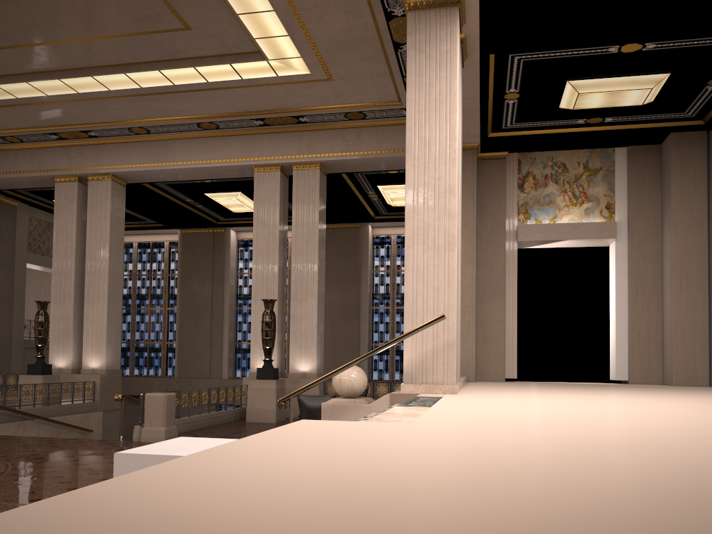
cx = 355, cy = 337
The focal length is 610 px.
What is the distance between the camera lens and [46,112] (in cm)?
1486

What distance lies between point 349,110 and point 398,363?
401 inches

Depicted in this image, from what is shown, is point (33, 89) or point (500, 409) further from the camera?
point (33, 89)

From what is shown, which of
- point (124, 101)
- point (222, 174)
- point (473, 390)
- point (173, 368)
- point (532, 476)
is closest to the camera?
point (532, 476)

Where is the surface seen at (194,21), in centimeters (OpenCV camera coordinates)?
(-290, -566, 1097)

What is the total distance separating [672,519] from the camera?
162 cm

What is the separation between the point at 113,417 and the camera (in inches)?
654

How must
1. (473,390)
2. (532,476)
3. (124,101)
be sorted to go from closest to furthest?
(532,476) < (473,390) < (124,101)

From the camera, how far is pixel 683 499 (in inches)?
73.1

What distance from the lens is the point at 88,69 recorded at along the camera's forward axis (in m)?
12.8

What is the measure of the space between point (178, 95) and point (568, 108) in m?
8.39

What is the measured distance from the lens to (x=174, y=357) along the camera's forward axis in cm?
2388

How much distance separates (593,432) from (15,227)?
66.7 ft

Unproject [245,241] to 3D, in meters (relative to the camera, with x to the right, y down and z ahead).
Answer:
(-4.25, -3.67, 23.49)

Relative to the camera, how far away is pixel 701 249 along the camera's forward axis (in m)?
12.8

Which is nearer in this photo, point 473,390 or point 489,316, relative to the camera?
point 473,390

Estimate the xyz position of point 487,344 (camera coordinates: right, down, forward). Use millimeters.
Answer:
(3060, 168, 14300)

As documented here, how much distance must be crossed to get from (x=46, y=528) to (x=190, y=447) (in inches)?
98.4

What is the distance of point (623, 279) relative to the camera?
13.8m

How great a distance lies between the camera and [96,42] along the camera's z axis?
38.5ft

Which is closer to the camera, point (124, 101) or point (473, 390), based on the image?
point (473, 390)

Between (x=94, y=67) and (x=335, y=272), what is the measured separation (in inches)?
429

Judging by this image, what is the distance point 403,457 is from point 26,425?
1317cm
